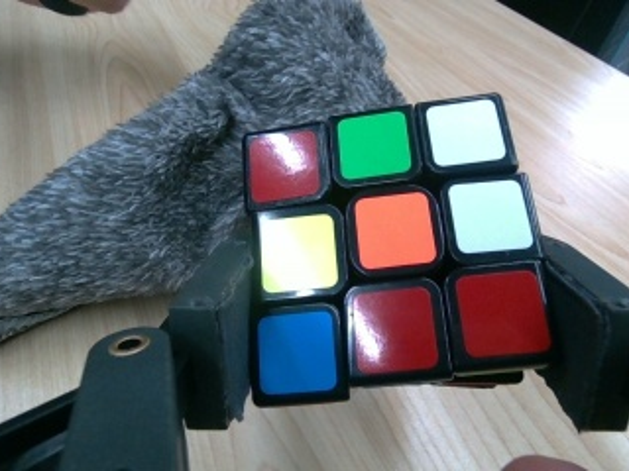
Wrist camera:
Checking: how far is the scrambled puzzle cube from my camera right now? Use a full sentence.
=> The depth of the scrambled puzzle cube is 8.3 centimeters.
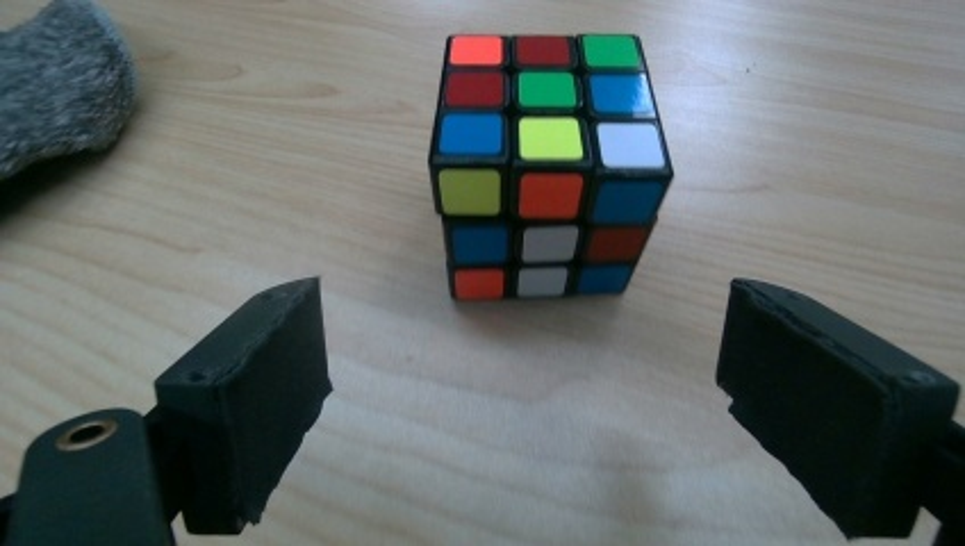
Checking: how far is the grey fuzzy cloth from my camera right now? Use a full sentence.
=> The depth of the grey fuzzy cloth is 19.2 centimeters.
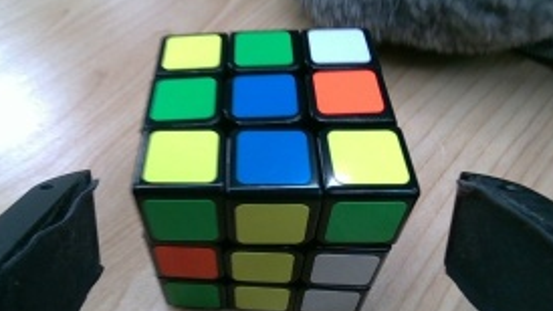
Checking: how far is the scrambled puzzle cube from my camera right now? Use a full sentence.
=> The depth of the scrambled puzzle cube is 7.5 centimeters.
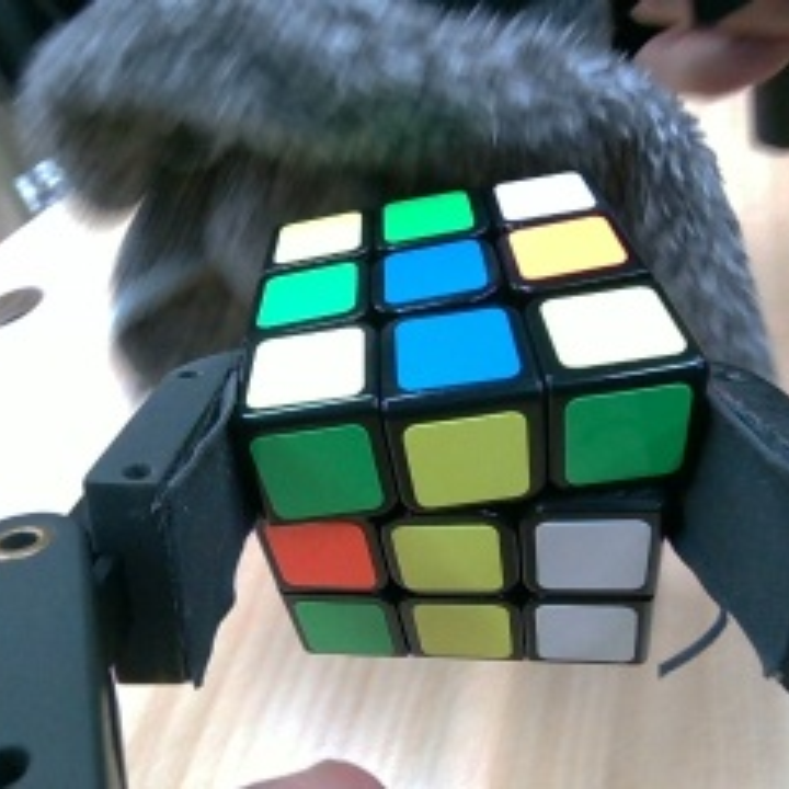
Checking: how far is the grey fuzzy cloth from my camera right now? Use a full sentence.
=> The depth of the grey fuzzy cloth is 13.0 centimeters.
